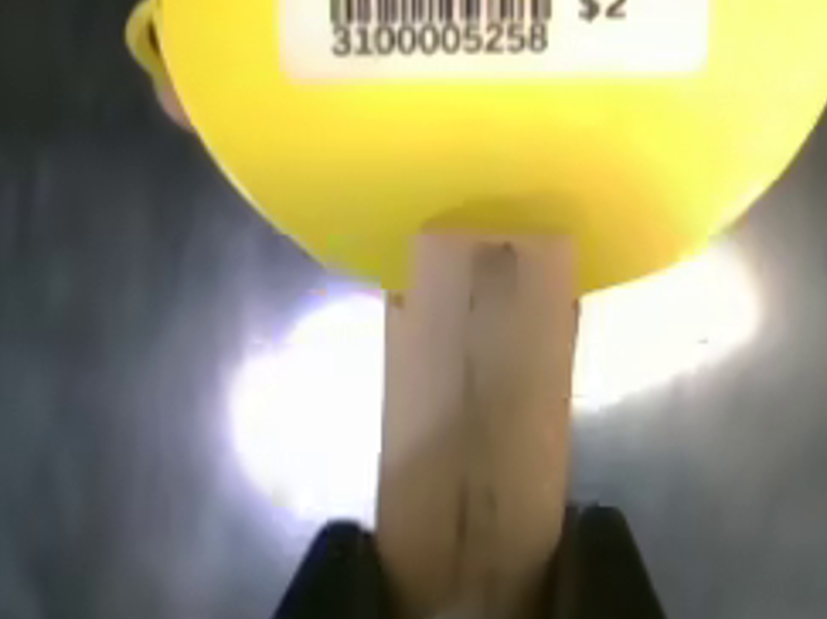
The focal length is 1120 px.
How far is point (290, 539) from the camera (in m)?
0.267
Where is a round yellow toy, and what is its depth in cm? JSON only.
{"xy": [498, 18], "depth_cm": 9.1}
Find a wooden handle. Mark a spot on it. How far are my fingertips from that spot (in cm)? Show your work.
Where the fingertips would meet: pixel (378, 546), depth ≈ 9.9 cm
Wooden handle: pixel (484, 318), depth ≈ 9.0 cm
Forward = object depth − fingertip depth = 9.0 − 9.9 = -0.9 cm
Right of the fingertips ≈ 0.8 cm
Down from the fingertips ≈ -2.1 cm
Total distance = √(forward² + right² + down²) = √((-0.9)² + 0.8² + (-2.1)²) = 2.4 cm
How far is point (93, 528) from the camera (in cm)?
26.4
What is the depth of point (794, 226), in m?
0.259
